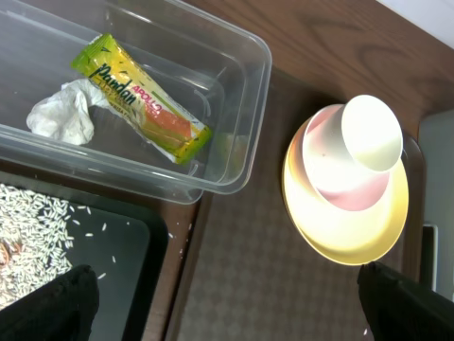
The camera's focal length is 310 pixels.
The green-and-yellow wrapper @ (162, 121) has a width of 4.4 cm.
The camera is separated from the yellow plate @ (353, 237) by 37.4 cm.
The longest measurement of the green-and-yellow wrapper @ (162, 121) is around 13.3 cm.
